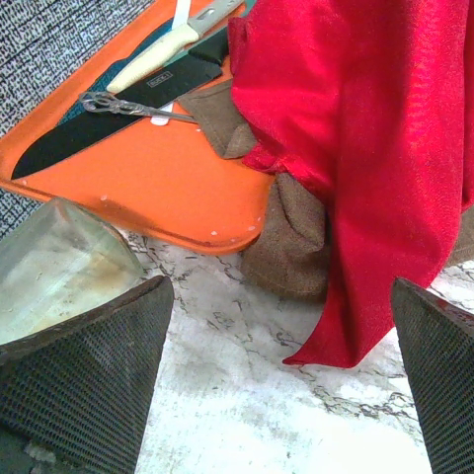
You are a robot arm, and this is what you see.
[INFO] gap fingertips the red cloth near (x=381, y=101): 10.8 cm
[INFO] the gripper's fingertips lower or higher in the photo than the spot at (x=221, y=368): higher
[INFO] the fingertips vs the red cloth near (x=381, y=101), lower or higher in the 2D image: lower
